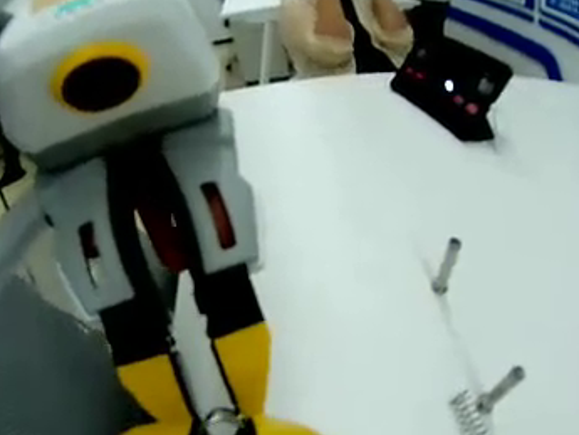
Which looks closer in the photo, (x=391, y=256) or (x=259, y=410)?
(x=259, y=410)

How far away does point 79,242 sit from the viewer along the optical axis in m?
0.112

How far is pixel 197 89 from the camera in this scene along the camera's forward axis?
10.5 centimetres

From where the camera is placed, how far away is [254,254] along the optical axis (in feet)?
0.407

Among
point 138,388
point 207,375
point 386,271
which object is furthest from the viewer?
point 386,271

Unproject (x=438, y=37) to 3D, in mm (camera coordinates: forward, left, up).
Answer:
(538, -281, 324)

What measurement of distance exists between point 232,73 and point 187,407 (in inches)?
129.98

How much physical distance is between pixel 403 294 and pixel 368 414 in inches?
4.41

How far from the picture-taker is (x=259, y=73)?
2515 mm

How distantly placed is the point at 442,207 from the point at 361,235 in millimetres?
110

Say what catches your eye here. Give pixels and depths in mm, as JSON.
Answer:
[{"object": "pins", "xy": [502, 387], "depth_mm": 185}]

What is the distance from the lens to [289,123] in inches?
21.76

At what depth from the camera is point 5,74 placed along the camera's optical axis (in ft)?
0.209

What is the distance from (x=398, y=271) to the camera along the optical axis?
0.318 metres

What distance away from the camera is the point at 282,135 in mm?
523

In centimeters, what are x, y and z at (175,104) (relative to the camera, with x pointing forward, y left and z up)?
(10.7, 3.6, 3.8)

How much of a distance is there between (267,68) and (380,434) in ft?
6.461

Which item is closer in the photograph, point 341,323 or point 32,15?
point 32,15
